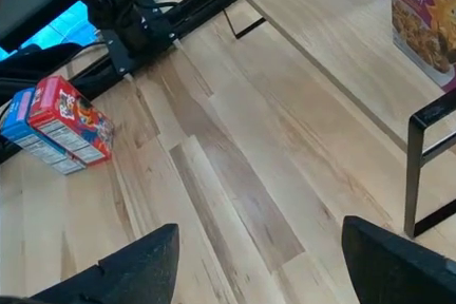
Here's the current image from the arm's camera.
Should the operator aim the camera further left or right to frame the red cereal box seen at 64,117 in the middle? left
If the frame stays fixed, which way must the picture move to put the blue cereal box seen at 17,131 in the centre, left or right? right
